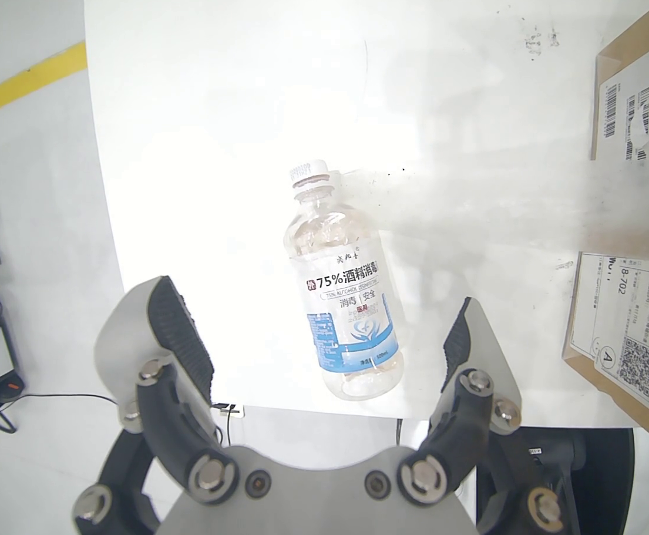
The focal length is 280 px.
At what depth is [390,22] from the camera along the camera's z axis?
217 mm

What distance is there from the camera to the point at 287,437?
1015 millimetres

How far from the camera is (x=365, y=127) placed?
0.23m

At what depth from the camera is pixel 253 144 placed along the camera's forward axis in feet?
0.83

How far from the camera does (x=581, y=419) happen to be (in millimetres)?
228

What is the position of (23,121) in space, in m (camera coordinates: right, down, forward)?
(-1.203, -0.592, 1.036)

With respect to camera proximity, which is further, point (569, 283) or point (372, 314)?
point (569, 283)

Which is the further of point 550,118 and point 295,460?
point 295,460

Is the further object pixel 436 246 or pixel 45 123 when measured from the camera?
pixel 45 123

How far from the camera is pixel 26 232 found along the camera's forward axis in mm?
1116

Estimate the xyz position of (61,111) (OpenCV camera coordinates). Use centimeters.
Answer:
(-97.7, -58.4, 98.8)

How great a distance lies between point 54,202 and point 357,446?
149.6 centimetres

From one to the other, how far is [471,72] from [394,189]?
0.10 m

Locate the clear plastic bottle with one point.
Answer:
[341,291]

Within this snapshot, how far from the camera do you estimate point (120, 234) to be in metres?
0.30

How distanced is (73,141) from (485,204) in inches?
54.07

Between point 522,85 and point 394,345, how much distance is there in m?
0.21

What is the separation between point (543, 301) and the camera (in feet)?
0.73
